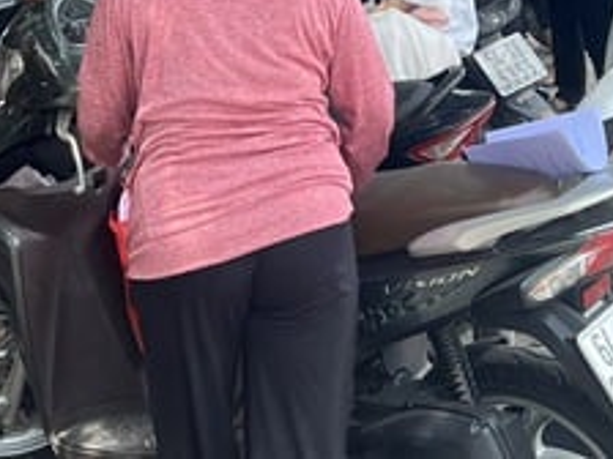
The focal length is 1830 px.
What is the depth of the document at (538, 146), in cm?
361.6
